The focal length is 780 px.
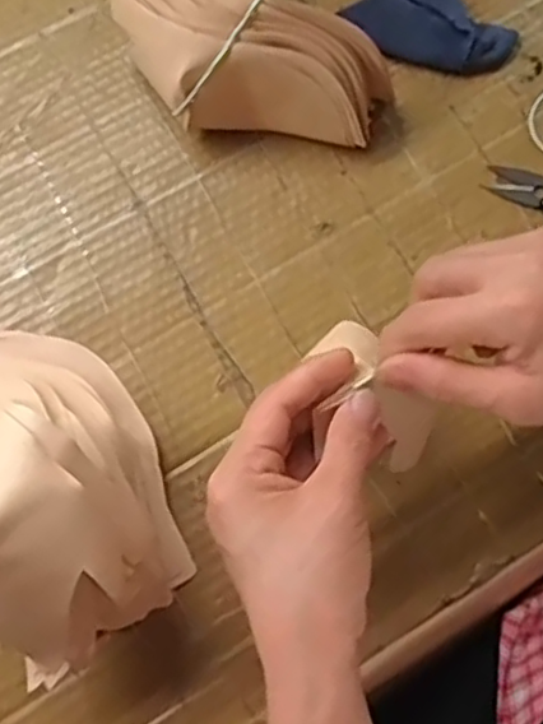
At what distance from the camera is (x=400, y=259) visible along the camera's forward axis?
47.0 cm

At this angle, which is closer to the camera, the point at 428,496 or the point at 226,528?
the point at 226,528

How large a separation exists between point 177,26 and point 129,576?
0.940 feet

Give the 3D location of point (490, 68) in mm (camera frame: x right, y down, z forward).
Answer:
(139, -188, 485)

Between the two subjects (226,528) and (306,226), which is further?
(306,226)

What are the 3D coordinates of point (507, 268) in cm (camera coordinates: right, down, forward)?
(9.8, -4.0, 32.5)

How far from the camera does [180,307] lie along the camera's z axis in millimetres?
460

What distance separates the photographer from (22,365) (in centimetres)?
41.8

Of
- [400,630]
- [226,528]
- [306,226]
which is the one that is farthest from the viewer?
[306,226]

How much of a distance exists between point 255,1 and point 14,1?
19.3cm

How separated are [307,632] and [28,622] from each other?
0.117 m

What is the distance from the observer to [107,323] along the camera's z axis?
457mm

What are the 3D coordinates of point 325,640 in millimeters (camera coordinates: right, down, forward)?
(20, 101, 303)

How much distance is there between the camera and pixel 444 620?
42.8cm

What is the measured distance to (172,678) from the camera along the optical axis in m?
0.417

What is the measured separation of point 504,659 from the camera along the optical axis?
0.428 meters

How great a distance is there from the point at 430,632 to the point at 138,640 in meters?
0.151

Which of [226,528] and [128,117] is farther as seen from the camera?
[128,117]

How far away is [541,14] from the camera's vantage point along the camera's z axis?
50.8cm

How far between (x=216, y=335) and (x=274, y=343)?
3.5 centimetres

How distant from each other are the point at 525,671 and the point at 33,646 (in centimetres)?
24.7

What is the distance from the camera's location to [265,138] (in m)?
0.482

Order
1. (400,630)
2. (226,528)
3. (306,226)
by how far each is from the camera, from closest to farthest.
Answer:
(226,528)
(400,630)
(306,226)
